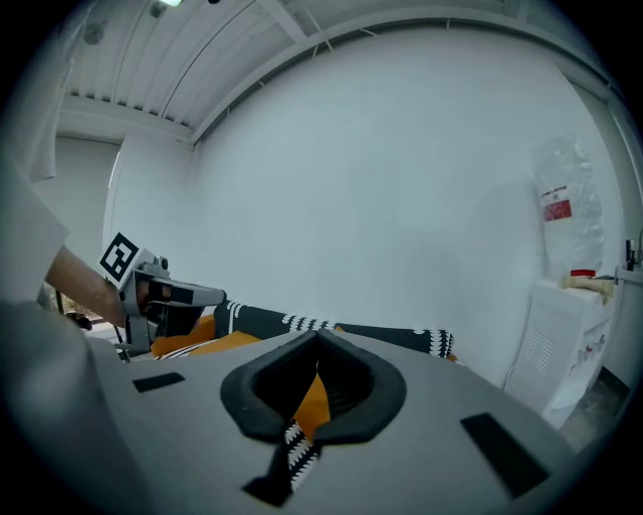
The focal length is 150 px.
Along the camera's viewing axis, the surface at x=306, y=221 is 31.8 inches out.
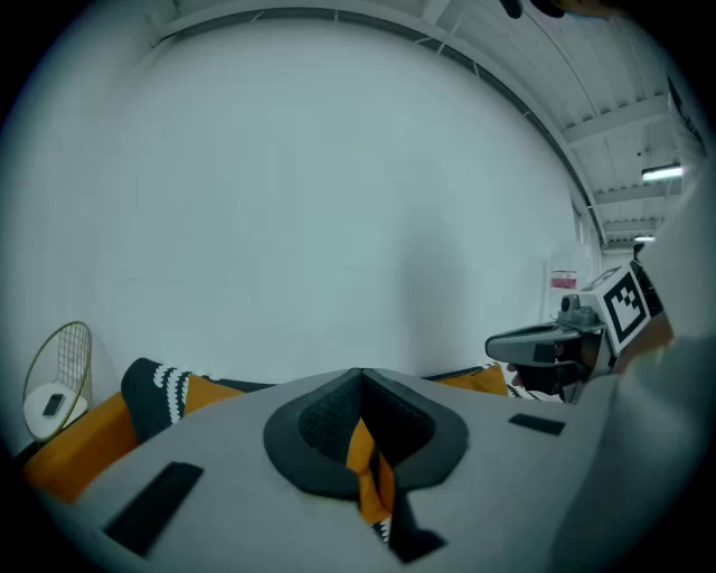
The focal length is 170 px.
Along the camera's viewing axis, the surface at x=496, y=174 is 24.9 inches out.
